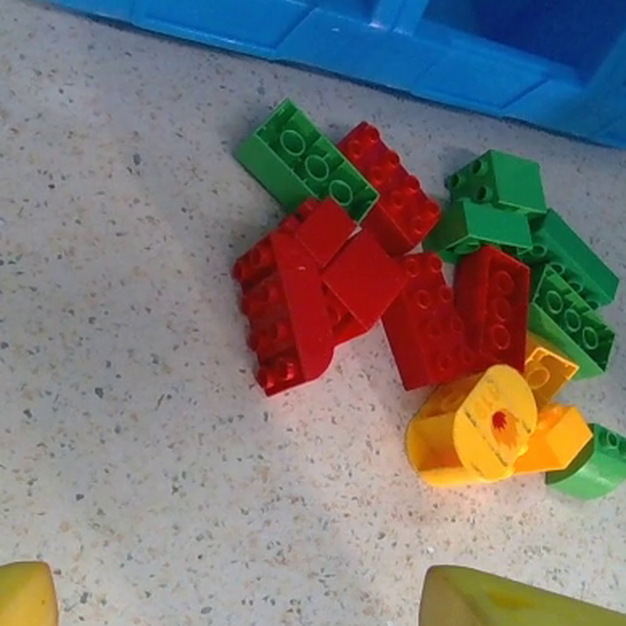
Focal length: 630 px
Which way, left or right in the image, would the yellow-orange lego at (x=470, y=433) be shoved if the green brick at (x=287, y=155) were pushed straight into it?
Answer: Right
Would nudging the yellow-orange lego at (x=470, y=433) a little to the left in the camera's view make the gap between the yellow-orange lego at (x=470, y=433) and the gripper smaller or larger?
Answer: Smaller
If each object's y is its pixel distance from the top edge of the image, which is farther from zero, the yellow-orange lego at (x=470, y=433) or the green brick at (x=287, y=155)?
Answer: The yellow-orange lego
